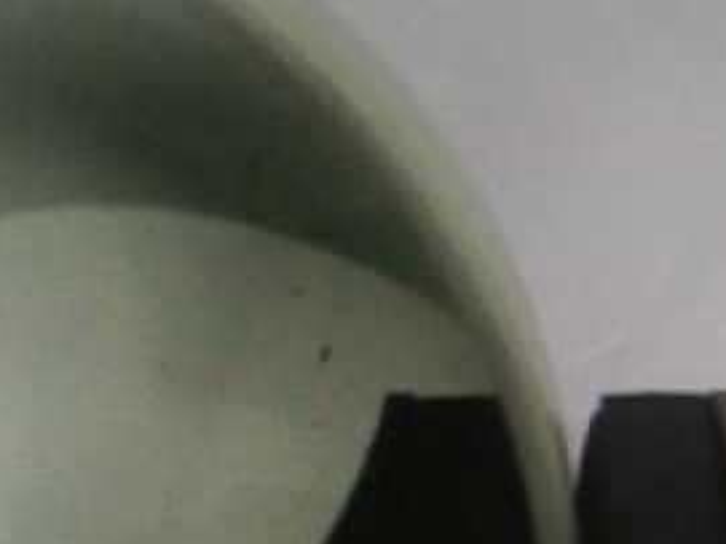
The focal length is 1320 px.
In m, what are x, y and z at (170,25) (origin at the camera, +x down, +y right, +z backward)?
(-0.030, -0.023, -0.164)

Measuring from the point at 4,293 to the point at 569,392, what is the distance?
11.6cm

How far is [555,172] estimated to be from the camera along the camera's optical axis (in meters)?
0.247

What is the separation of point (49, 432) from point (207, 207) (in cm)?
3.5

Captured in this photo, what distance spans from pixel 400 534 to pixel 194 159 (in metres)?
0.085

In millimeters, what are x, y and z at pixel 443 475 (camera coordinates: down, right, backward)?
(15, 6, -103)

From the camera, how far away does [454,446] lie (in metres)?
0.107

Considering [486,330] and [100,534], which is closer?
[100,534]

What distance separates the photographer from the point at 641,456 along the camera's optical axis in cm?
10.5

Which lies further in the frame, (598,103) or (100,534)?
(598,103)

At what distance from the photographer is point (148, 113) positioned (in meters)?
0.170

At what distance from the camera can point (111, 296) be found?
17.6 centimetres

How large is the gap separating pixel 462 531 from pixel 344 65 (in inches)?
6.40

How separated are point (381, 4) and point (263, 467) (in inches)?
4.23

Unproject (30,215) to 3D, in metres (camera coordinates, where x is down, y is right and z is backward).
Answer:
(-0.008, -0.042, -0.176)

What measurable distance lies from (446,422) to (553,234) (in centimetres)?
14.3

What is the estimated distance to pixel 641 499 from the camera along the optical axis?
0.100 m

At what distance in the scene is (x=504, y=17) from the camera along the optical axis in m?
0.243

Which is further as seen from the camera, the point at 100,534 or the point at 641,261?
the point at 641,261

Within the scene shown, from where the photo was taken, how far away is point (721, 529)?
0.315 ft

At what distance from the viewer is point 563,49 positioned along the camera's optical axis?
0.793 ft
